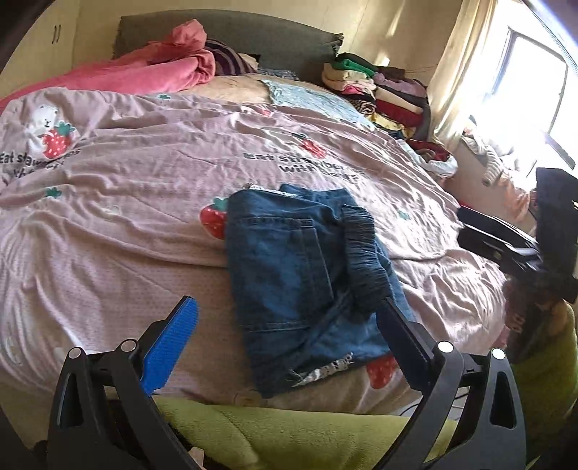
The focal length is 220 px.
Determine whether point [150, 110] is positioned at a distance of less than 300mm from the camera.
A) No B) Yes
A
Determine whether the pink strawberry-print bedspread at [145, 174] is positioned at a distance of less than 500mm from the camera.
A) No B) Yes
B
Determine whether the blue denim pants at [300, 275] is positioned at a distance of less than 400mm from the camera.
A) Yes B) No
A
